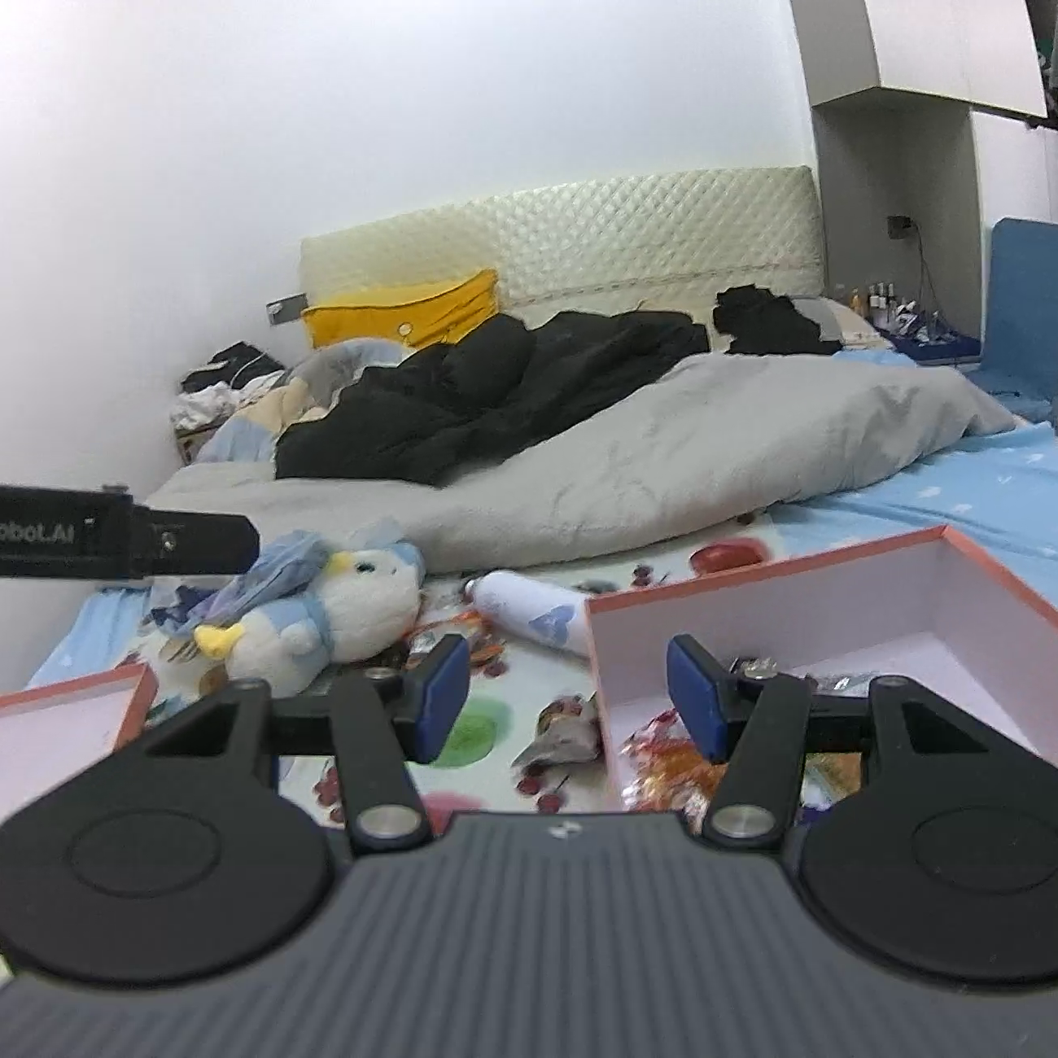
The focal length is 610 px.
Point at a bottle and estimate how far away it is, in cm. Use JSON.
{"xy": [542, 611], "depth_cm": 57.1}
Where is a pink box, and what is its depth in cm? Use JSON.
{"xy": [926, 608], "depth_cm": 49.0}
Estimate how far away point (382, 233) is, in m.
1.82
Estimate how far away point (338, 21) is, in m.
1.53
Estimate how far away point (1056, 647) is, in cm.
31.8
